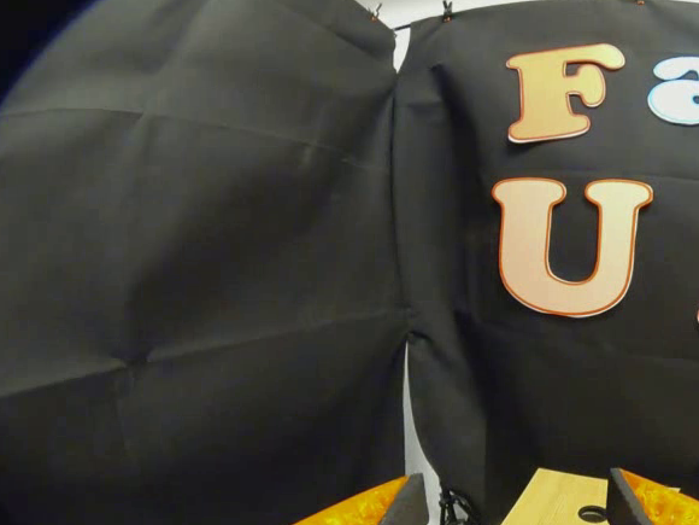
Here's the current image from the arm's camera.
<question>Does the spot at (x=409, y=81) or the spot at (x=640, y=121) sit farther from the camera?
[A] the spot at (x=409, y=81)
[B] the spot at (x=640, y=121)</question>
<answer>A</answer>
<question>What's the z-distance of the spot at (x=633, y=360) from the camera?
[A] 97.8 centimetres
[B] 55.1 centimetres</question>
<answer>B</answer>
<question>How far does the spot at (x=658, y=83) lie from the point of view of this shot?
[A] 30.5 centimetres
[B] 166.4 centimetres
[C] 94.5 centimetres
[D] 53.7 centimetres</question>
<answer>D</answer>
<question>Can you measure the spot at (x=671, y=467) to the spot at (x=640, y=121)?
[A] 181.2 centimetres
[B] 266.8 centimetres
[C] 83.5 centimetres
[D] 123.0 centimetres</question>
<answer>C</answer>
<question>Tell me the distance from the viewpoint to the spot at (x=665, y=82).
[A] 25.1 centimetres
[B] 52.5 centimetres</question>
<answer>B</answer>
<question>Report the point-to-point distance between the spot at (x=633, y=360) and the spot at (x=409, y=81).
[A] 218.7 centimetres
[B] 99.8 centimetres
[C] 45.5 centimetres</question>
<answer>B</answer>
